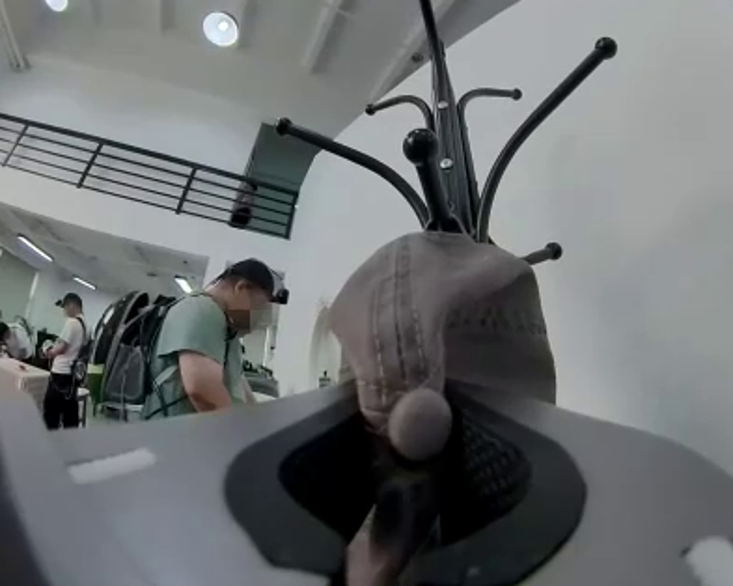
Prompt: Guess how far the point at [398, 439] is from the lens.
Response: Somewhere near 8.8 centimetres.

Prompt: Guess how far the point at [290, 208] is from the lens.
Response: Somewhere near 436.4 centimetres.

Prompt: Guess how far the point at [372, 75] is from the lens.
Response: Somewhere near 471.5 centimetres.

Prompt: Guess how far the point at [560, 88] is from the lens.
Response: Somewhere near 16.6 centimetres.

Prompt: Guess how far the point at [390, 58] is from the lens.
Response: Somewhere near 425.6 centimetres.

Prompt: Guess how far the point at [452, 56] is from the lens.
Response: Somewhere near 82.1 centimetres.

